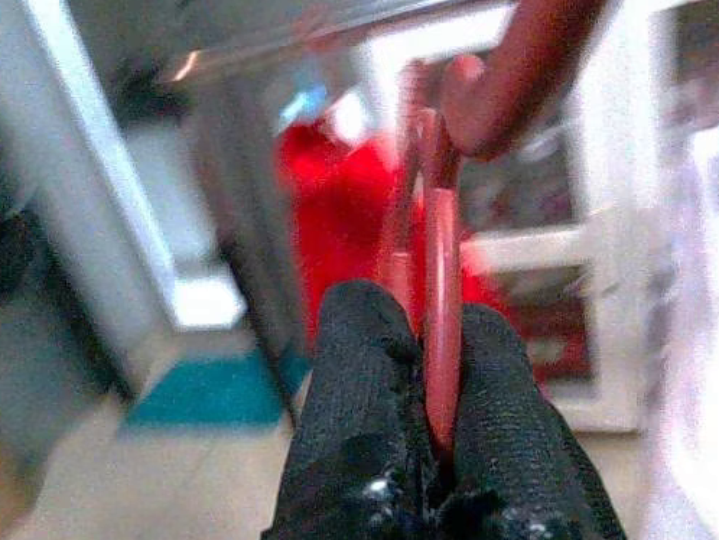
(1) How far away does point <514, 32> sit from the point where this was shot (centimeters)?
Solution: That's 5.7 cm.
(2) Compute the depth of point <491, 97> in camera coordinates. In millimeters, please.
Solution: Close to 61 mm.
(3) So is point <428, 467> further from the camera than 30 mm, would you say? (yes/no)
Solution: yes
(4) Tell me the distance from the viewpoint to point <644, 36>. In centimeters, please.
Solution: Roughly 78.5 cm from the viewpoint.
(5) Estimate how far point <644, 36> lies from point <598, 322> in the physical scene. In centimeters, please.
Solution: Somewhere around 46.5 cm.
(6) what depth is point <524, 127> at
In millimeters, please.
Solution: Depth: 62 mm.
